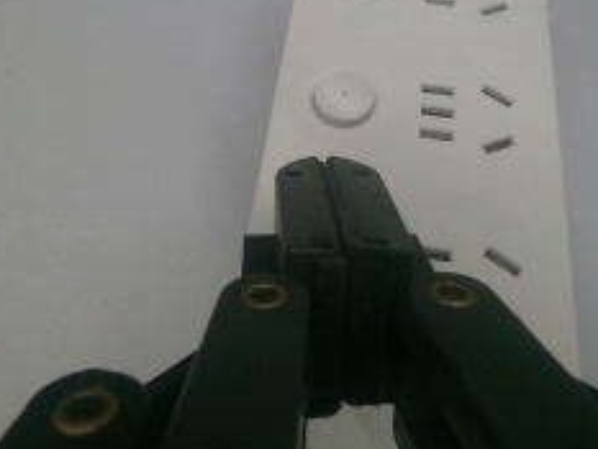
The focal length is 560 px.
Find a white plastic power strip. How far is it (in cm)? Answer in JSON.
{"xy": [414, 85], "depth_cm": 13.6}
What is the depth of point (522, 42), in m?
0.142
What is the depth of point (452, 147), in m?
0.127
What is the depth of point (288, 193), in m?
0.090
